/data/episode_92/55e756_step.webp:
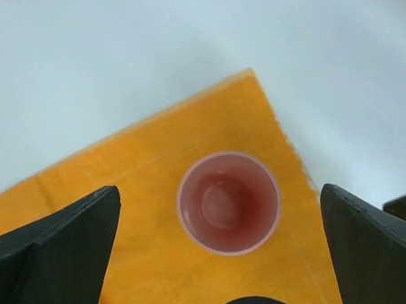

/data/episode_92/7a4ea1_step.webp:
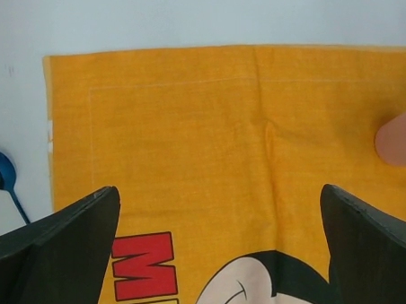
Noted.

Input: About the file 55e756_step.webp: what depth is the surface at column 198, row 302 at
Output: 401 mm.
